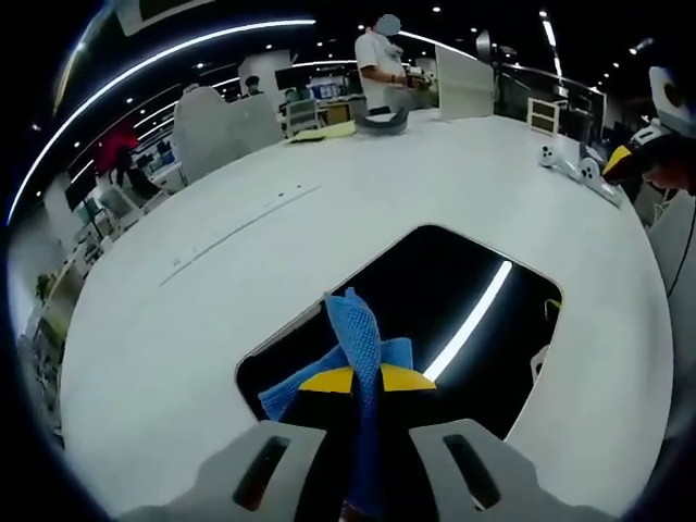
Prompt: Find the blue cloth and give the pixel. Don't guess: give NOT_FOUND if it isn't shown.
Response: (356, 337)

